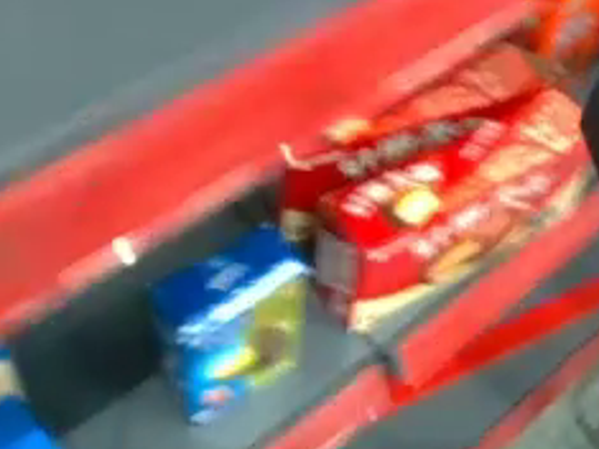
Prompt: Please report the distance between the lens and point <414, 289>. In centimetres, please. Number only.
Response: 72.3

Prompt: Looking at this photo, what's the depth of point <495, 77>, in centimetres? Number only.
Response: 73.8

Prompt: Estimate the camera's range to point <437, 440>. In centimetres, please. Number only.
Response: 110.0

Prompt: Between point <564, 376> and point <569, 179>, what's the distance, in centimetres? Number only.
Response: 46.4

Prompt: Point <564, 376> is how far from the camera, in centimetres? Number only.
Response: 114.9

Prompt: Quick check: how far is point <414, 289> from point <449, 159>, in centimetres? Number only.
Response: 11.1

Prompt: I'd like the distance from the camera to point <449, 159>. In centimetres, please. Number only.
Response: 69.3

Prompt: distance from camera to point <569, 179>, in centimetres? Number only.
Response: 75.8

